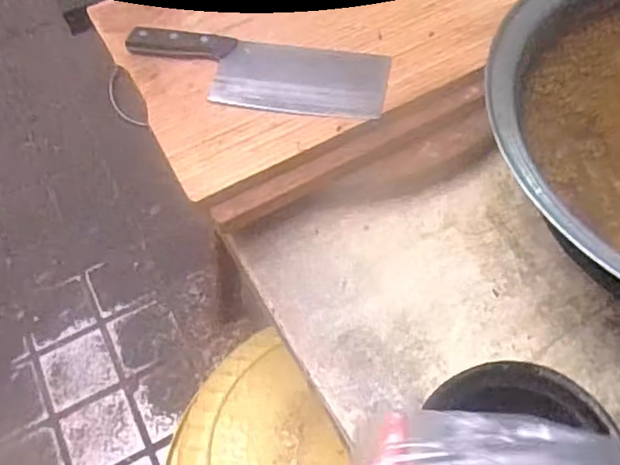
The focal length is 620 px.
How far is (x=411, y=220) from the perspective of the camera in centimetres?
69.0

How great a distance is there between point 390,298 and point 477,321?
0.089 m

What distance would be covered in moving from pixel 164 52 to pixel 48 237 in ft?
3.338

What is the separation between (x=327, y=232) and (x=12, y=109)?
4.974 feet

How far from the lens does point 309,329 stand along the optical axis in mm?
634

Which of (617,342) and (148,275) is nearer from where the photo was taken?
(617,342)

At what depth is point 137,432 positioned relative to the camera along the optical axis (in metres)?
1.341

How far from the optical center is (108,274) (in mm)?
1542

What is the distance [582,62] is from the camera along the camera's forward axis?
602 millimetres

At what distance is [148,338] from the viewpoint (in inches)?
57.32

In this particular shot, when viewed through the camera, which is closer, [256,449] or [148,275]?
[256,449]

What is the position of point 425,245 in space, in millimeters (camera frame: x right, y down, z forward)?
(124, 14, 672)

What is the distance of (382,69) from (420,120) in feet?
0.245

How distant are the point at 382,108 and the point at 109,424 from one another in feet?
3.316

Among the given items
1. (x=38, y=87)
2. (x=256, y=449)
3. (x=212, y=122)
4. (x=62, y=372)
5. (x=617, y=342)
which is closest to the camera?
(x=617, y=342)

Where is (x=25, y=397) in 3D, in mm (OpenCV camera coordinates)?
(-631, 366, 1386)

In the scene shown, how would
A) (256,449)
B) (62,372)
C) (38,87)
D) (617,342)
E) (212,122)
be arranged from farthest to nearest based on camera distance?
1. (38,87)
2. (62,372)
3. (256,449)
4. (212,122)
5. (617,342)

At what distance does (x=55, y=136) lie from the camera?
1751 mm

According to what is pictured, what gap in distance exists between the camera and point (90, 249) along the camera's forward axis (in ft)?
5.153

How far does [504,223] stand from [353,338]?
21.1cm

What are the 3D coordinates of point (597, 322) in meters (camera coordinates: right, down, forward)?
(0.282, 0.088, 0.612)

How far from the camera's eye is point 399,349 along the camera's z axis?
61.6 centimetres

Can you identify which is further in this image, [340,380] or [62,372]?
[62,372]
